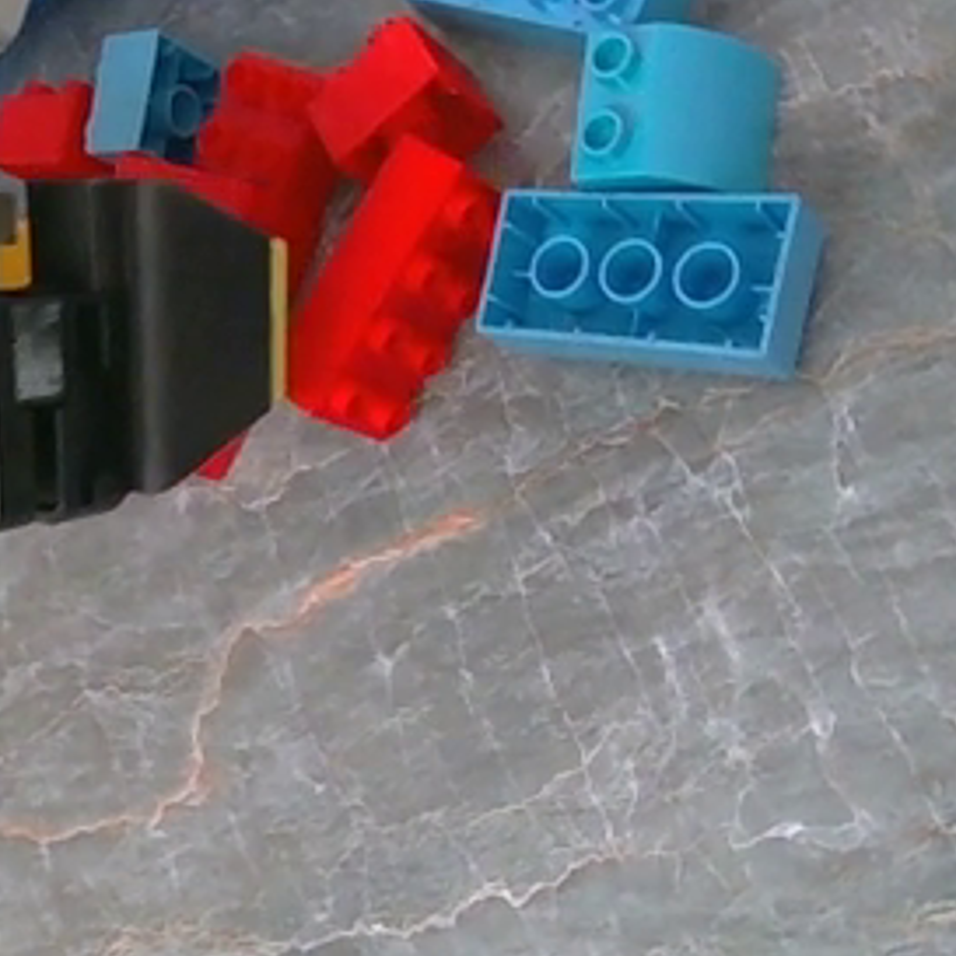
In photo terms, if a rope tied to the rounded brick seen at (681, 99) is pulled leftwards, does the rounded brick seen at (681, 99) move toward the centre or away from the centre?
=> toward the centre
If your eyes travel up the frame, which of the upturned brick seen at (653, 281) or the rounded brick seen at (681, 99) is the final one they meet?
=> the rounded brick
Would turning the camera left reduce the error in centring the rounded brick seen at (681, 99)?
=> no
